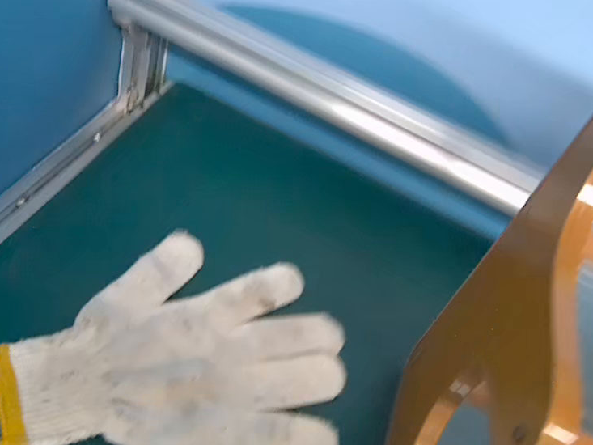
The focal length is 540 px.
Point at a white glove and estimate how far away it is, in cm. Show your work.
Pixel: (176, 379)
Edge pixels: (18, 342), (337, 354)
Apparent size = √((337 - 18)² + (354 - 342)²) = 319 px
True size ≈ 18.7 cm
Depth = focal length · true size / apparent size = 540 · 18.7 / 319 = 31.7 cm
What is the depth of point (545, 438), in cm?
16.9
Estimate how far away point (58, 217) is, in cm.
37.3
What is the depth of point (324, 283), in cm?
39.0
